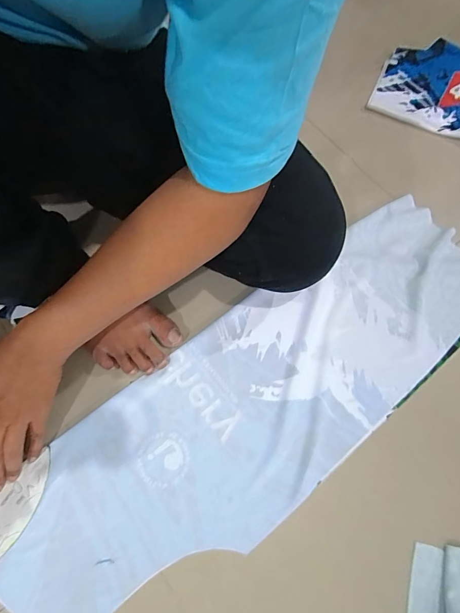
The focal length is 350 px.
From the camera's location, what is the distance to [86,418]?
42.0 centimetres

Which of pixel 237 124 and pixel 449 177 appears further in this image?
pixel 449 177

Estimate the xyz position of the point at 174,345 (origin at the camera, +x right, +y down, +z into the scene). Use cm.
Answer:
(-7.5, 5.6, 46.3)

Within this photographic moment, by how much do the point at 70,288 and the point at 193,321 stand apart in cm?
18.9

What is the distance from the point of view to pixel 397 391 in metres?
0.478

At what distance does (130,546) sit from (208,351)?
0.251 m

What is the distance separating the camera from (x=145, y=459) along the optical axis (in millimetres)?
410

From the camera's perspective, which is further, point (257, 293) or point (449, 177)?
point (449, 177)

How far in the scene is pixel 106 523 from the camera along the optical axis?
37.7 cm

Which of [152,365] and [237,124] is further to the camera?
[152,365]

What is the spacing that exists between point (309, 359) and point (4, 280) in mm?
369

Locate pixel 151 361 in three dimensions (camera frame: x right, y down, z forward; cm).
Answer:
(-10.4, 7.4, 44.6)

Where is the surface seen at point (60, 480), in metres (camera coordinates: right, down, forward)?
(-0.205, 0.213, 0.389)

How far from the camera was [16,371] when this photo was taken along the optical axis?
1.160 feet

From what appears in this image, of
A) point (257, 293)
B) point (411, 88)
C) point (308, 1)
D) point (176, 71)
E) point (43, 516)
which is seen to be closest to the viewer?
point (308, 1)

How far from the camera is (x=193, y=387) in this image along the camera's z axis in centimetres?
45.2

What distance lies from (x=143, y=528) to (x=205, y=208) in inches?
14.13

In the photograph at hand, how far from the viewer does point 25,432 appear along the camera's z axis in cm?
36.6

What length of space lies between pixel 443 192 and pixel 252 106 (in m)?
0.497

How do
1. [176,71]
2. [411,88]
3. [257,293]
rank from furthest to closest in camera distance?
[411,88], [257,293], [176,71]

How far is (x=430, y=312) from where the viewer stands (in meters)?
0.528

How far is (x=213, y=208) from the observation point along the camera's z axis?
0.968ft

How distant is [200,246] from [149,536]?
332 millimetres
